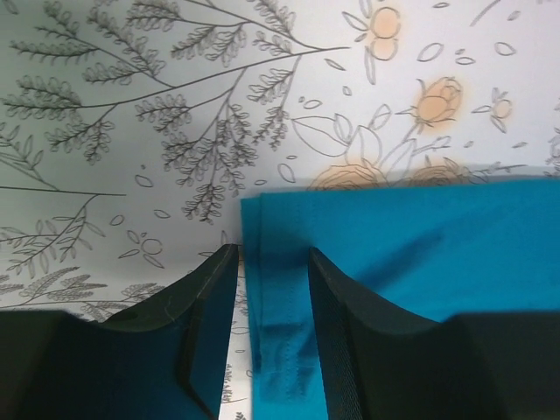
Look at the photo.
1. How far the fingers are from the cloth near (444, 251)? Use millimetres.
about 85 mm
